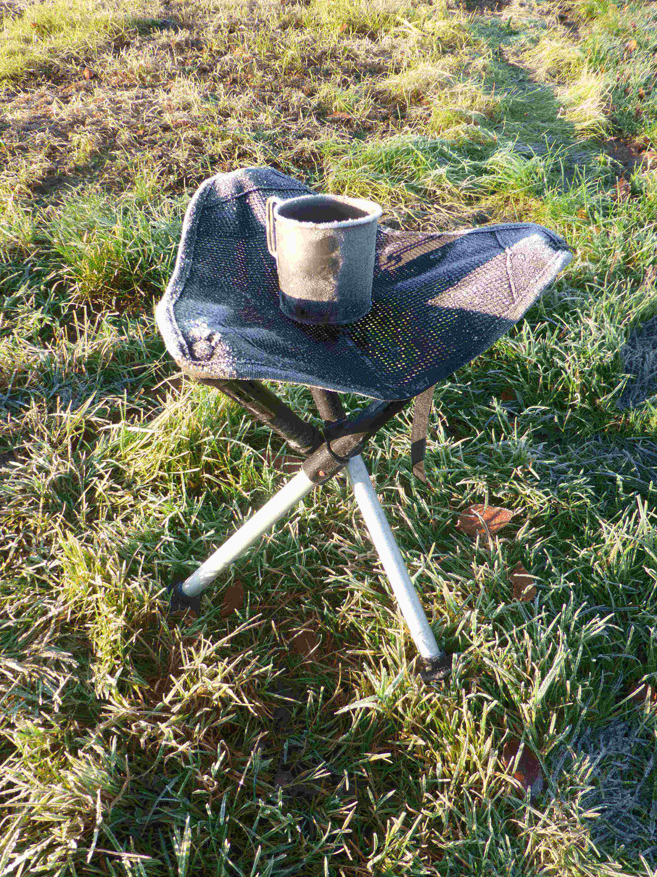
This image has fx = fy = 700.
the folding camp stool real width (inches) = 12.0
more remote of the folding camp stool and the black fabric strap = black fabric strap
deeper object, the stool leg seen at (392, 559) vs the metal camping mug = stool leg
